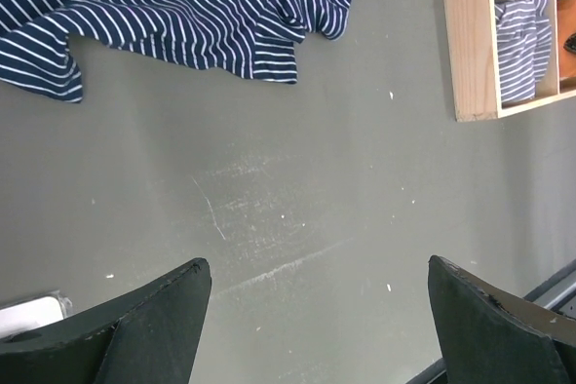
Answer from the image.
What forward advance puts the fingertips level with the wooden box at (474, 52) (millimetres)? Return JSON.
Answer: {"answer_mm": 279}
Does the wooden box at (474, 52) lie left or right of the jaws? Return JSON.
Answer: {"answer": "right"}
